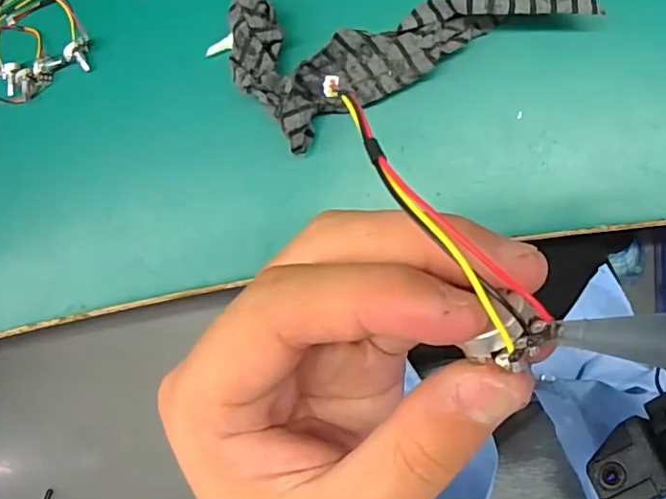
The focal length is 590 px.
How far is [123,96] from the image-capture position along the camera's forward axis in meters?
0.375

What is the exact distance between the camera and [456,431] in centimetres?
11.7

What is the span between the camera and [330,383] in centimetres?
16.1

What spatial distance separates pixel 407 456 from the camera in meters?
0.118

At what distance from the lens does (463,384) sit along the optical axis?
0.118 meters

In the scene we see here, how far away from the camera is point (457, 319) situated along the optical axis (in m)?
0.110

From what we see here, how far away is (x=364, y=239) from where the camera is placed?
0.132 metres

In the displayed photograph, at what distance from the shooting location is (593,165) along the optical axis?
318 mm
